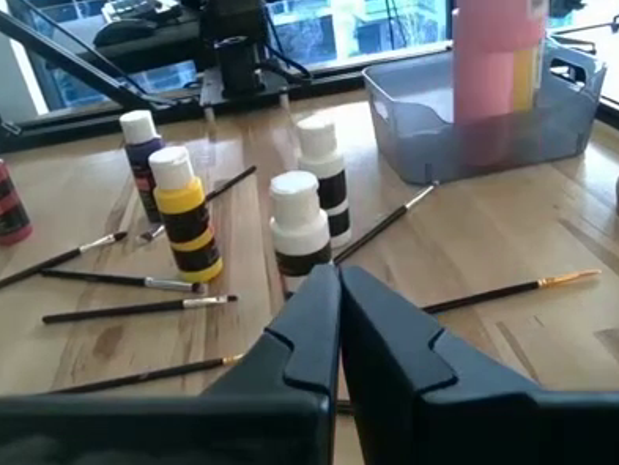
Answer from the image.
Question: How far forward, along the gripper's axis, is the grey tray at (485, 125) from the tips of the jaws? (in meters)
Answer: Around 0.340m forward.

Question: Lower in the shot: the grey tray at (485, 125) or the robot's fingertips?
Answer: In the shot, the robot's fingertips appear lower than the grey tray at (485, 125).

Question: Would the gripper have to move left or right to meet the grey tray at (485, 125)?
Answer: The grey tray at (485, 125)? right.

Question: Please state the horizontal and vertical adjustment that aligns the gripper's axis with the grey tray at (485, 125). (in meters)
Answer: Move 0.150m right and 0.040m down.

